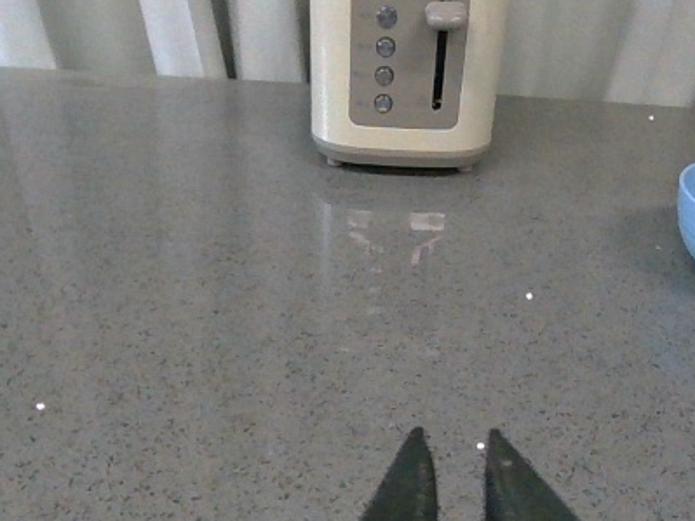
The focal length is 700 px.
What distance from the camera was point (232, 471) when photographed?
28.9 cm

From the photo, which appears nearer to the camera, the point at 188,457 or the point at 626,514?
the point at 626,514

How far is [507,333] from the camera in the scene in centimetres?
37.9

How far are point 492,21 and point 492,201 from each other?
0.130 m

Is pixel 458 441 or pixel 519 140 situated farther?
pixel 519 140

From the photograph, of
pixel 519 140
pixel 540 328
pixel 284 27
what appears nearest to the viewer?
pixel 540 328

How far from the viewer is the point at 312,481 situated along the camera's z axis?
11.15 inches

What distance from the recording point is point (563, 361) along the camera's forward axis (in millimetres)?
357

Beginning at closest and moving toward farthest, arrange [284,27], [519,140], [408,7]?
1. [408,7]
2. [519,140]
3. [284,27]

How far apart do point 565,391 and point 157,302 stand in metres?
0.231

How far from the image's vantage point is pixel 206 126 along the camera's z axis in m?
0.680

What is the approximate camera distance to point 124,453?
0.297m

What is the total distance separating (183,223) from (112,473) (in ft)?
0.779

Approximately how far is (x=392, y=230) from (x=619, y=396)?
205 mm

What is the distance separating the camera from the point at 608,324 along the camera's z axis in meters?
0.386

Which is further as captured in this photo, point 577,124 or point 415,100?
point 577,124

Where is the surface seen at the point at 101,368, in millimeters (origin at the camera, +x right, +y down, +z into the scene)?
(-122, 54, 349)

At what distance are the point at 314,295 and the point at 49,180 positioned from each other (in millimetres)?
274

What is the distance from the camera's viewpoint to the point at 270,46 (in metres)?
0.793

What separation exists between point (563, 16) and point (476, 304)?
473 mm

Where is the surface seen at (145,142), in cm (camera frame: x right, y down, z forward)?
(-18.1, -10.6, 64.3)

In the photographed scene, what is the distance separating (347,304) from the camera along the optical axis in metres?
0.404

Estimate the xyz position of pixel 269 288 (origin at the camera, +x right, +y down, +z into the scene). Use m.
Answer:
(-0.046, 0.017, 0.419)
